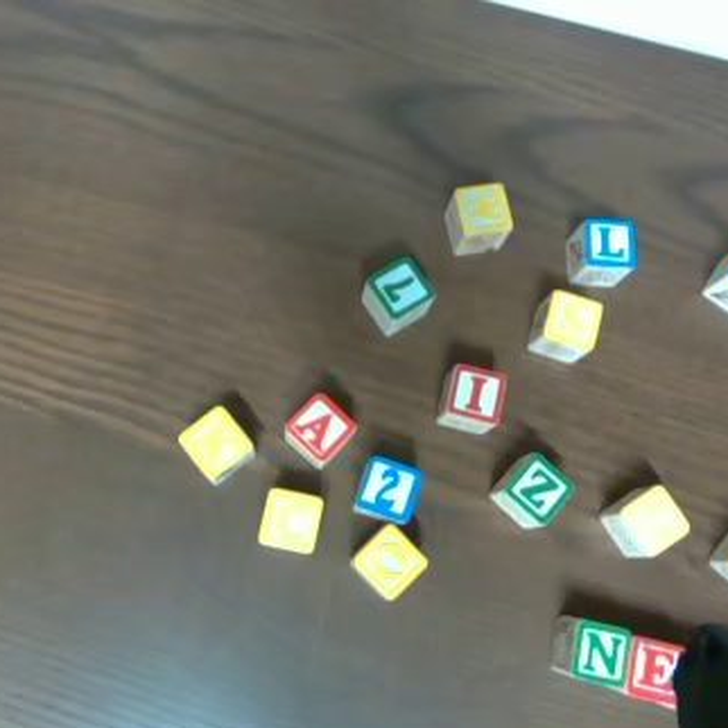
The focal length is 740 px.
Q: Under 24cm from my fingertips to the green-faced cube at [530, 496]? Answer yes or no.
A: No.
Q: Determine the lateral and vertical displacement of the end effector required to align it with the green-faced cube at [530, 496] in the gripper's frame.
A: Move the gripper 11.6cm right and 14.7cm down.
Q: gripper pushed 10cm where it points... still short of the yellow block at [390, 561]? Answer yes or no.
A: Yes.
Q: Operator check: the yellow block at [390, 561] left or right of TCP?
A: It's right for the yellow block at [390, 561].
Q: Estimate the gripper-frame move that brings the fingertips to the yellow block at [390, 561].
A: The gripper should go 3.9cm right, 17.3cm down and 24.4cm forward.
